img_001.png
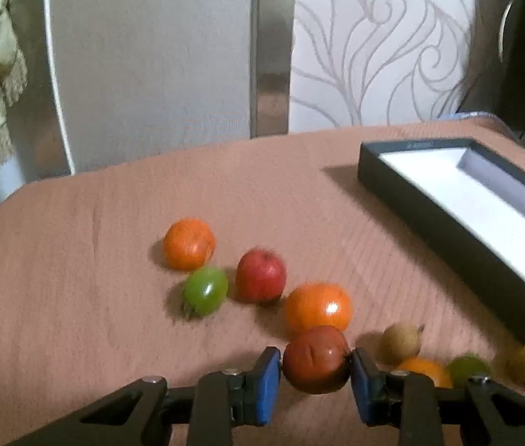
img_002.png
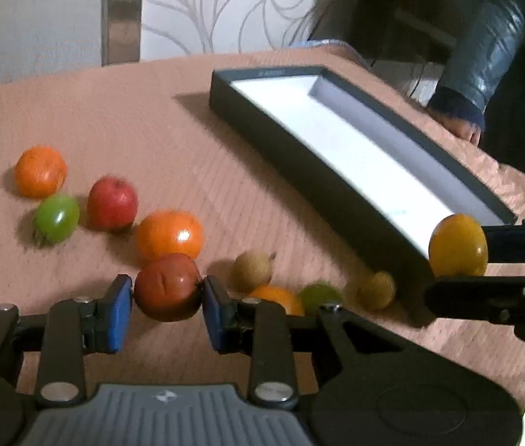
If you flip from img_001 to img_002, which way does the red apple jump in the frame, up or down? up
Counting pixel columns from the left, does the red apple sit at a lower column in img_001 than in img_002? no
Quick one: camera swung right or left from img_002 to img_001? left
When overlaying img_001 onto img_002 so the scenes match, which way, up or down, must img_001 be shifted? up
